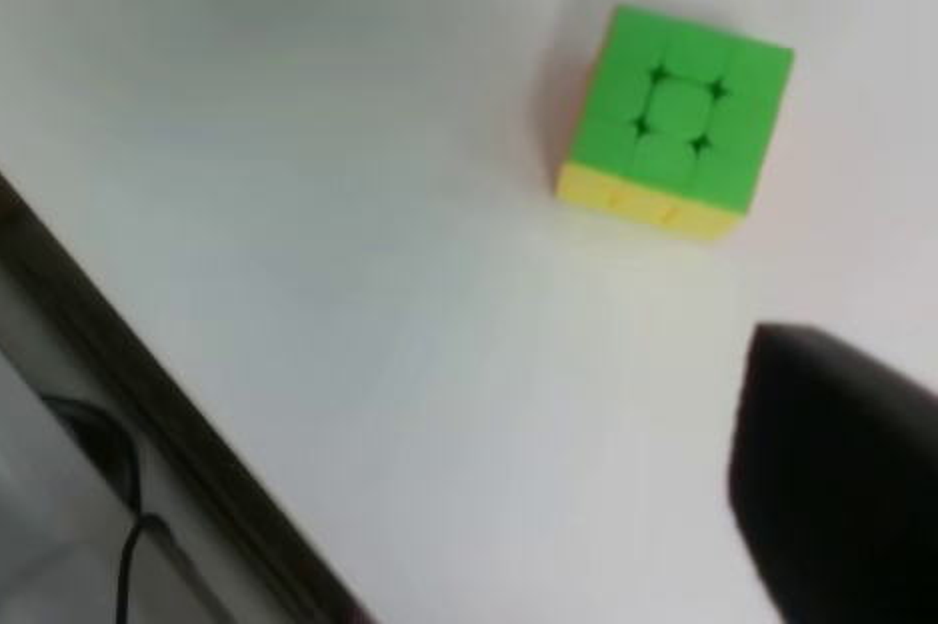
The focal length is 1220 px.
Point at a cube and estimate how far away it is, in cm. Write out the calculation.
Location: (679, 119)
Endpoints: (646, 222), (702, 26)
Apparent size = √((702 - 646)² + (222 - 26)²) = 204 px
Real size ≈ 6.5 cm
Depth = focal length × real size / apparent size = 1220 × 6.5 / 204 = 38.9 cm
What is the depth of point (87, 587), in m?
0.54
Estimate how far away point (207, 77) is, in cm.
43.8
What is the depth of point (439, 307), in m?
0.41
